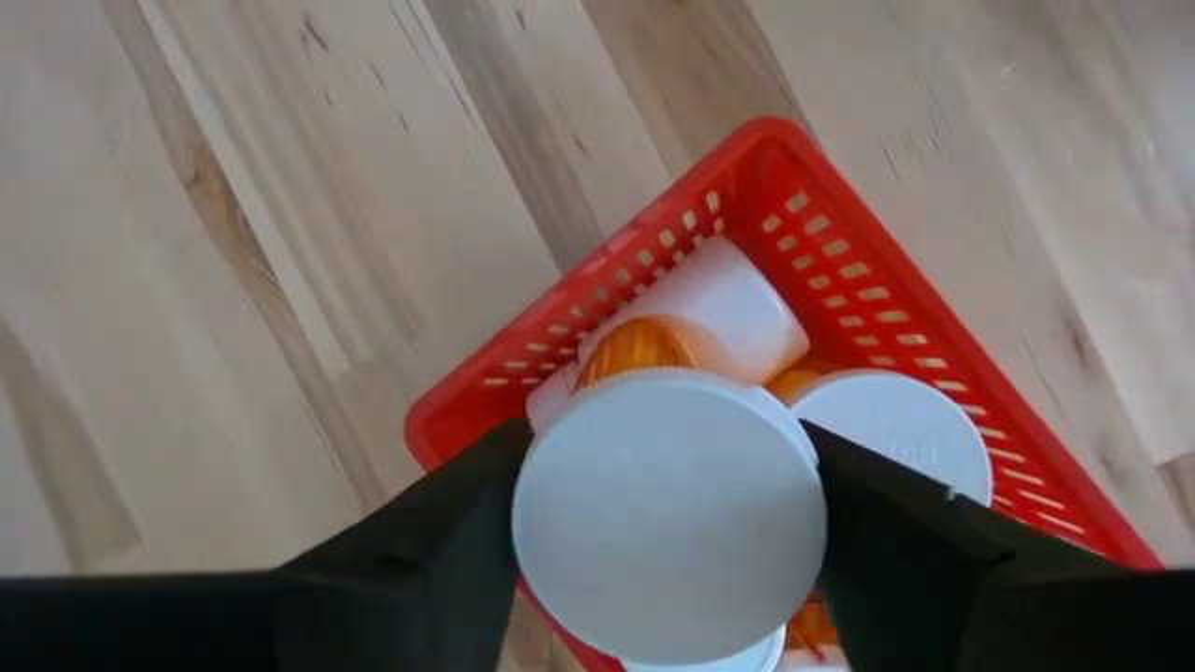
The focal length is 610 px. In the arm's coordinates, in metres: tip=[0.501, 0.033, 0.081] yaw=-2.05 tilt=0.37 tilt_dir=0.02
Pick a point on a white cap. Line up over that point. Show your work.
White cap: at (669, 512)
Where the gripper would land: (665, 440)
Offset right in the image ≈ 0.003 m
Offset up in the image ≈ -0.003 m
Image right, in the arm's axes = (cos(yaw), sin(yaw)) = (cos(-2.05), sin(-2.05)) = (-0.461, -0.887)
Image up, in the arm's axes = (-sin(yaw), cos(yaw)) = (0.887, -0.461)
Move = offset right × image right + offset up × image up = 0.003 × (-0.461, -0.887) + (-0.003) × (0.887, -0.461) = (-0.004, -0.001) m
Goal = tip + move = (0.501, 0.033) + (-0.004, -0.001) = (0.497, 0.032) m
Length of the move = √((-0.004)² + (-0.001)²) = 0.004 m
Lined up before moving (within 0.02 m)? 0.004 < 0.02, so yes
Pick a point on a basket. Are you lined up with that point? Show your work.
Basket: at (760, 195)
Where the gripper would land: (665, 440)
Offset right in the image ≈ 0.019 m
Offset up in the image ≈ 0.053 m
Image right, in the arm's axes = (cos(yaw), sin(yaw)) = (cos(-2.05), sin(-2.05)) = (-0.461, -0.887)
Image up, in the arm's axes = (-sin(yaw), cos(yaw)) = (0.887, -0.461)
Move = offset right × image right + offset up × image up = 0.019 × (-0.461, -0.887) + 0.053 × (0.887, -0.461) = (0.038, -0.041) m
Goal = tip + move = (0.501, 0.033) + (0.038, -0.041) = (0.539, -0.008) m
Length of the move = √(0.038² + (-0.041)²) = 0.056 m
Lined up (within 0.02 m)? 0.056 ≥ 0.02, so no
